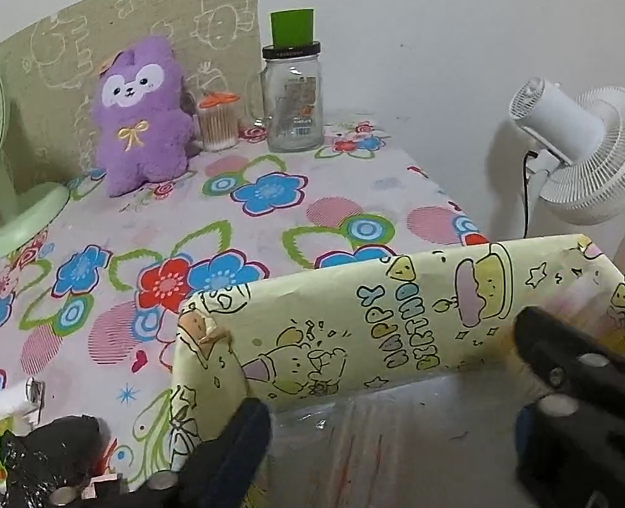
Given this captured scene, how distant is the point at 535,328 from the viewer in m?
0.103

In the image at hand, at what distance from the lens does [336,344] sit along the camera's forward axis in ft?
0.543

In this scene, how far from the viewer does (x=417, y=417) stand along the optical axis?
0.614 ft

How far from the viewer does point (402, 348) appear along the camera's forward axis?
0.175 m

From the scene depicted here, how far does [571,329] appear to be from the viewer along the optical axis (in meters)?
0.088

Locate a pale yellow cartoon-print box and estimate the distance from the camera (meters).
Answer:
(386,303), 0.158 meters

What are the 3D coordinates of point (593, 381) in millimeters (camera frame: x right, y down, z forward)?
(59, 26, 62)

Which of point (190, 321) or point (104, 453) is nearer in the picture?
point (190, 321)

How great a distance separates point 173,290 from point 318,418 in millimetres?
173

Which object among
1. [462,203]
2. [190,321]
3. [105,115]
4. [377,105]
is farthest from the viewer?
[462,203]

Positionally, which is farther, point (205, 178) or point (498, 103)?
point (498, 103)

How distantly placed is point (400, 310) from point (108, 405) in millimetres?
207

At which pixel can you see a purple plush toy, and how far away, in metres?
(141, 117), 0.436 metres

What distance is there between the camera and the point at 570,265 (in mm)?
164

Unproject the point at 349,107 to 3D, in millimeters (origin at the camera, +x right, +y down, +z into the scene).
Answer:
(54, -251, 617)

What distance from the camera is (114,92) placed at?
17.12 inches

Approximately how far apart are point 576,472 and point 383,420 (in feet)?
0.510

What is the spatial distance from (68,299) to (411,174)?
1.273 ft

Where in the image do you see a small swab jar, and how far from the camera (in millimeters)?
(219,117), 502 millimeters

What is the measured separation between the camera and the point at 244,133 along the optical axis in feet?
1.886
